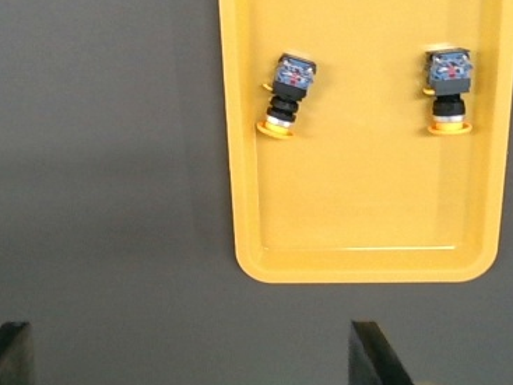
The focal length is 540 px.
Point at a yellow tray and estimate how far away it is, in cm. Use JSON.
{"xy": [366, 198], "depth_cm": 57.0}
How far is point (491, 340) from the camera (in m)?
0.604
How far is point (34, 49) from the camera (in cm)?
56.3
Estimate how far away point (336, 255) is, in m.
0.587
